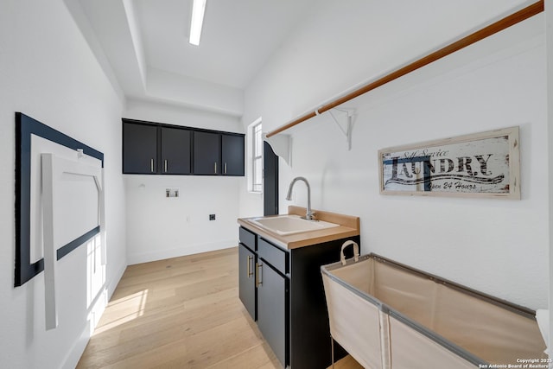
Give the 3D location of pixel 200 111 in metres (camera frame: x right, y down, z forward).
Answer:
(-1.30, -1.26, 3.40)

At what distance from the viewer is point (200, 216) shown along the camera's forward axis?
3455 mm

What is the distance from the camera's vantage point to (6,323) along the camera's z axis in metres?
0.80

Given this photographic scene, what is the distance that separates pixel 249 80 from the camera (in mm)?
3254

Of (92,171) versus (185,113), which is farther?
(185,113)

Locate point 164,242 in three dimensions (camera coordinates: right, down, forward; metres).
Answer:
(-1.80, 0.93, 3.19)

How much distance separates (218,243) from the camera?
3609mm

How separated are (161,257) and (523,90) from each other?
3972 mm

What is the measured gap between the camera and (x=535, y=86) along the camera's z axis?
0.76 meters

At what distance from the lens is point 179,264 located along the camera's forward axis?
3.00m

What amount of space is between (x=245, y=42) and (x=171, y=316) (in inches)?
121

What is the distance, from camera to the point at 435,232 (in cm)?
105

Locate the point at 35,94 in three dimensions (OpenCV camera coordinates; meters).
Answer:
(-1.21, -0.45, 1.00)

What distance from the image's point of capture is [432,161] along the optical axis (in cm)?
104

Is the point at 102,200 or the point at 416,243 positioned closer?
the point at 416,243

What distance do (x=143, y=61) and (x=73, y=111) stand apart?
151 cm

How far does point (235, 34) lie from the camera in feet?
7.60

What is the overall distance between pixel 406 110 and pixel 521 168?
1.87ft

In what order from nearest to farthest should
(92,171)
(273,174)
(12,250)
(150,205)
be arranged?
(12,250), (92,171), (273,174), (150,205)

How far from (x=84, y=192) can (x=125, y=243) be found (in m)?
1.76

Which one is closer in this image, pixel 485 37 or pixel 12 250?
pixel 485 37

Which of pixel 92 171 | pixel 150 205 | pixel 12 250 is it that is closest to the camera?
pixel 12 250

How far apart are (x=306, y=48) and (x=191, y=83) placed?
6.61 feet
